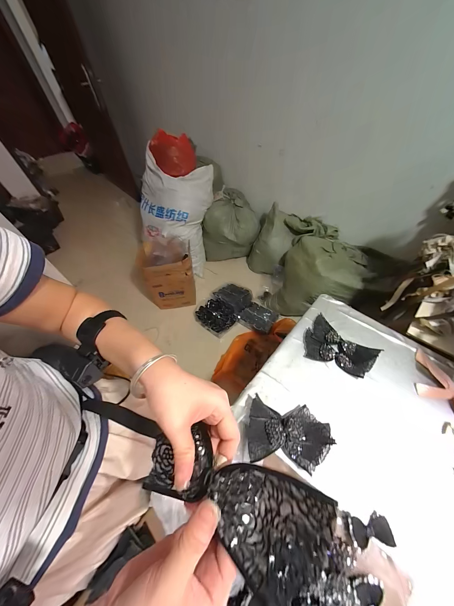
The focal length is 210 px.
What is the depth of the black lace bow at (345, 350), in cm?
67.6
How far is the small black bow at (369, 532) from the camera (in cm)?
43.9
